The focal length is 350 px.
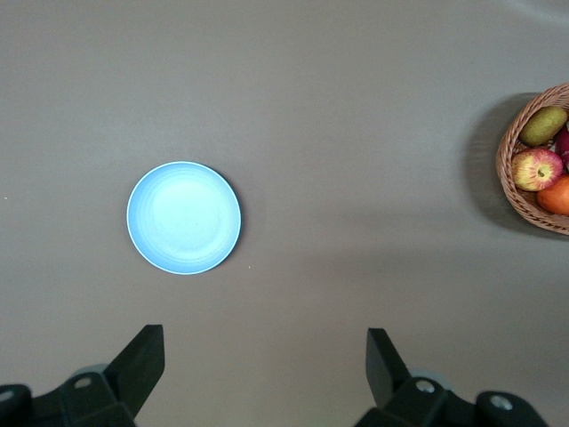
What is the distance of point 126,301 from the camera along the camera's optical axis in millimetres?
637

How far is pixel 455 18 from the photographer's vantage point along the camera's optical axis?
1.940 ft

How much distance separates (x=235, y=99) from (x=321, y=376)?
0.54 m

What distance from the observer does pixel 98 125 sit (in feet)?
1.96

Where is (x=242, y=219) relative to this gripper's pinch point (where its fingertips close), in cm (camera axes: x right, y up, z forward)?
(-7.1, 5.9, 46.0)

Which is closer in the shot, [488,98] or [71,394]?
[71,394]

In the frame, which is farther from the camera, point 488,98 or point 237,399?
point 237,399

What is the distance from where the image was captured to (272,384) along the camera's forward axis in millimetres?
666

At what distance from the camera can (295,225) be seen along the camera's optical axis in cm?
62.9

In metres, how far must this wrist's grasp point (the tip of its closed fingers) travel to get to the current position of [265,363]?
0.54

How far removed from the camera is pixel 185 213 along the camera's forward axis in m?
0.62

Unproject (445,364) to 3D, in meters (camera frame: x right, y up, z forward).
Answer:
(0.310, -0.288, 0.670)

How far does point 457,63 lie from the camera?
0.60m

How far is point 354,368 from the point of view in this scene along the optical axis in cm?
66.6

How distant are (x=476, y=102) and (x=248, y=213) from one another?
45.4cm

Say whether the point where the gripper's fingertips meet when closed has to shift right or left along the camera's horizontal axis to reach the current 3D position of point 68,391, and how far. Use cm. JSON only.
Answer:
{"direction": "left", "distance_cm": 5.3}

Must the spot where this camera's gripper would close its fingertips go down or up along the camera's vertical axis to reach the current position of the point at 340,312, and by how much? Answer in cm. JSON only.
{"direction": "down", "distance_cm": 11.8}

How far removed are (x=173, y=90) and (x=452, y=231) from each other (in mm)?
562

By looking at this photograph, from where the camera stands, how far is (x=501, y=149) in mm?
568

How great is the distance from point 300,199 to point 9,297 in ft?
1.86

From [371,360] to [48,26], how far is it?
2.373 feet

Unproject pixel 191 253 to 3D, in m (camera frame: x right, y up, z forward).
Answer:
(-0.173, -0.065, 0.623)

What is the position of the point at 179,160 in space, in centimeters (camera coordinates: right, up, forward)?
(-19.1, 10.0, 60.9)

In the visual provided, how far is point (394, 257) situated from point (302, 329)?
0.22 meters

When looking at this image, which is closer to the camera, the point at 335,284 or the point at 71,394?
the point at 71,394
